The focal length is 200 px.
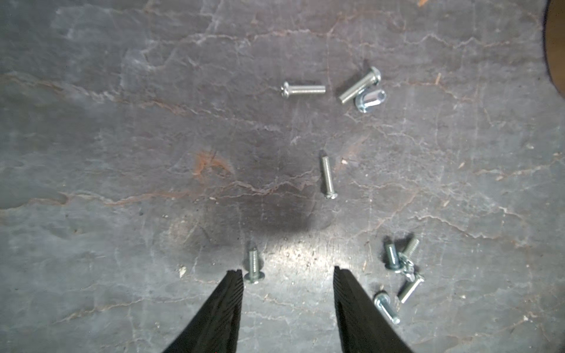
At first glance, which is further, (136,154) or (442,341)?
(442,341)

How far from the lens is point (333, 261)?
122mm

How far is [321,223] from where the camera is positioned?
0.117 m

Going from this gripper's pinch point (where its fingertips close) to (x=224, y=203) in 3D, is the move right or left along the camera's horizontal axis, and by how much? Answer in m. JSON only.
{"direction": "left", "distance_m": 0.032}

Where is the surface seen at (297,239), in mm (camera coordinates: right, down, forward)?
(8, 38, 116)

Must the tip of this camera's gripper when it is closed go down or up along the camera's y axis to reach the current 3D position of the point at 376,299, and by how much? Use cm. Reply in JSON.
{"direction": "down", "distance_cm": 2.9}

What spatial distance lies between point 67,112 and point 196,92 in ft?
0.184

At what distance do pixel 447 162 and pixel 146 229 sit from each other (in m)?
0.177

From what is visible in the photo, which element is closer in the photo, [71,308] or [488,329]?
[71,308]

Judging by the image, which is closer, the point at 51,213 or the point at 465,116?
the point at 51,213

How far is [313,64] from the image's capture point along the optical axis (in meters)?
0.101

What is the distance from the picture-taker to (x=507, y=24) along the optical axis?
0.370 feet

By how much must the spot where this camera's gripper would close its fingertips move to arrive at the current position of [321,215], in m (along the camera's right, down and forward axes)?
(0.021, -0.026, 0.020)

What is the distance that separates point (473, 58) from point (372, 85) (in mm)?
66

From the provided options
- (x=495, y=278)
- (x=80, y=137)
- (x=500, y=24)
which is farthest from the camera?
(x=495, y=278)

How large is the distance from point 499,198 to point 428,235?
0.184ft

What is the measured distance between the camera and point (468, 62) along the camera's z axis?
0.371ft

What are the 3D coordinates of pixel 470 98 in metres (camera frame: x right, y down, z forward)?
(0.111, -0.041, 0.117)

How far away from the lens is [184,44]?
0.296ft

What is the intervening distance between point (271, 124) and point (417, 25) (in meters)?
0.093

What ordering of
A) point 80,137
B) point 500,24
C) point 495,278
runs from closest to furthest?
point 80,137, point 500,24, point 495,278

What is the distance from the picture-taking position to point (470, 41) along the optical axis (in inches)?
4.38

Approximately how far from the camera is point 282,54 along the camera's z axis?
9.7 cm

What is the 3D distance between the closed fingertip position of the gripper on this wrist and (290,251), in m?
0.023

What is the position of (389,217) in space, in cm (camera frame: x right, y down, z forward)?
(6.5, 2.7, 12.3)

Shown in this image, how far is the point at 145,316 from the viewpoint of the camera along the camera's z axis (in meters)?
0.110

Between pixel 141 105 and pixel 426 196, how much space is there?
16.6cm
